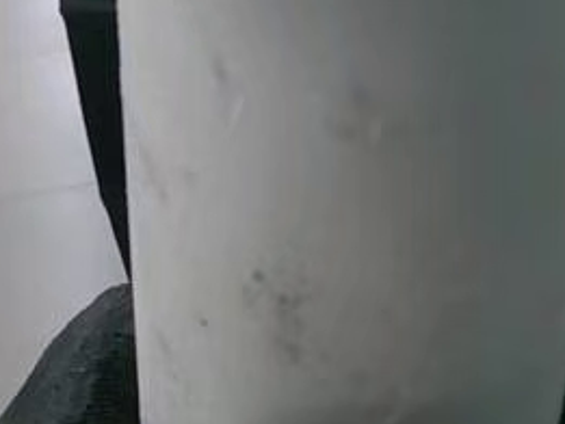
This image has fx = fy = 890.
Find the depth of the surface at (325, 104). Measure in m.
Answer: 0.051 m
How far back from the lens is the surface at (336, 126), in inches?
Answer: 2.0 in
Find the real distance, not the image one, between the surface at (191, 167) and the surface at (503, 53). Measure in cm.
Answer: 2.0 cm
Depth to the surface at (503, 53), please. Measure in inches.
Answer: 2.1 in
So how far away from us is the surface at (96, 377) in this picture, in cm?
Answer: 6.9 cm
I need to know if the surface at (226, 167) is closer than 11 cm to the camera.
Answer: Yes
